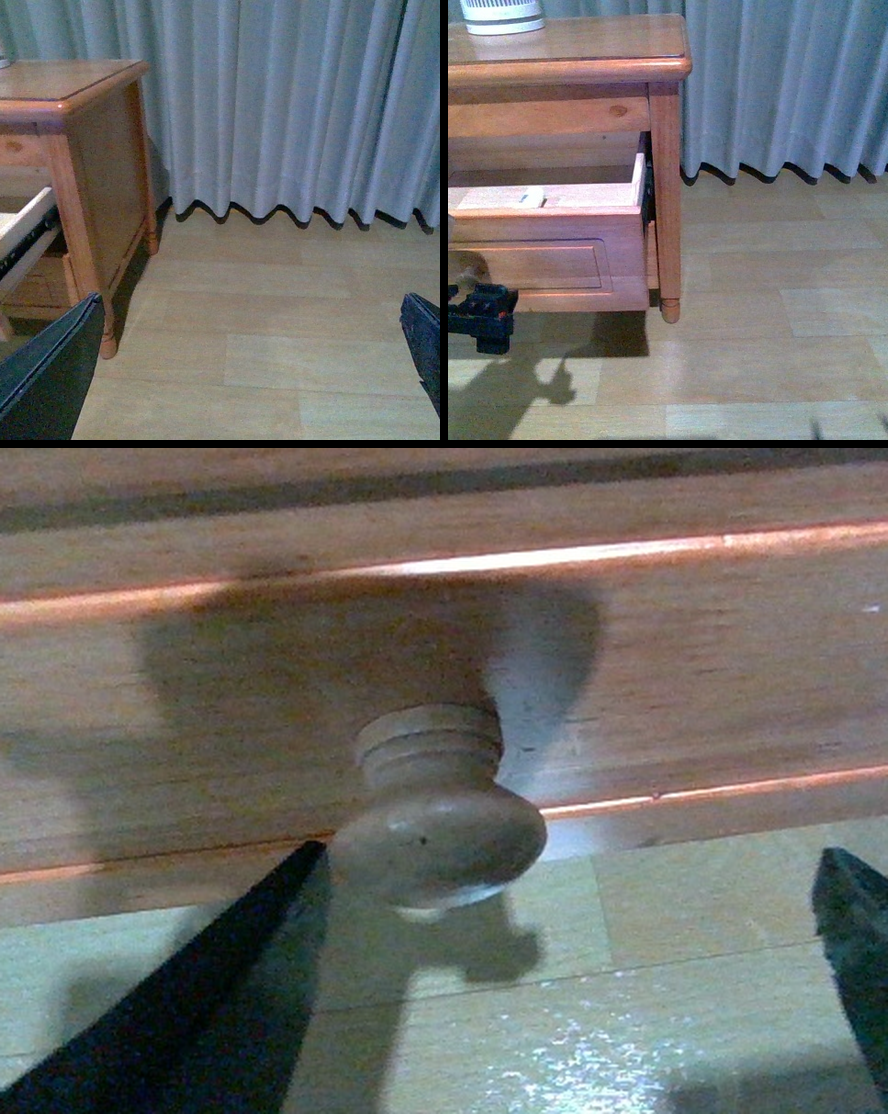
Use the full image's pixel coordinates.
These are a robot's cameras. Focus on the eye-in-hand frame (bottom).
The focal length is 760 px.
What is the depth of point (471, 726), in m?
0.087
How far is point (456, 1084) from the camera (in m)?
0.368
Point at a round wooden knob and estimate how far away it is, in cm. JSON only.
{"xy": [441, 818], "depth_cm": 7.9}
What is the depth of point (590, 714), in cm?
9.7
